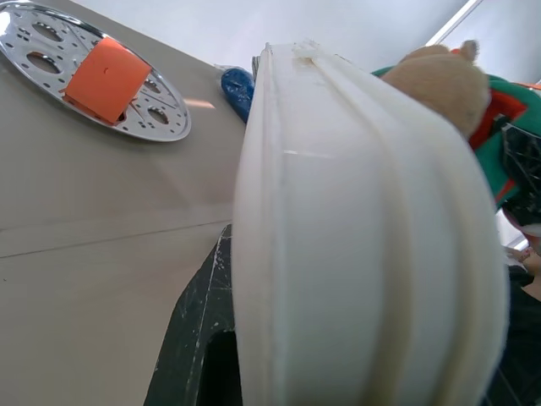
What's the camera's distance to the orange block at [106, 78]?
Looks like 34.0 cm.
Estimate the camera's range to the blue bag at [237, 89].
65.3 cm.
What's the distance from my viewpoint to the spot at pixel [84, 75]?
32.9 cm or so.
Looking at this photo, is the spot at pixel [327, 313] or the silver plate at [51, 51] farther from where the picture was taken?
The more distant is the silver plate at [51, 51].
Please tell me the depth of the spot at pixel [415, 223] as seen from the camera.
It's about 5.7 cm away.
